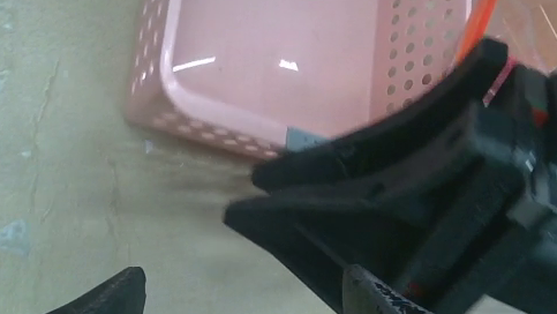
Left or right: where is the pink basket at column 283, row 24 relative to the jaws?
right

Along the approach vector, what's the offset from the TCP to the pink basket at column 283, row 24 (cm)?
22.8

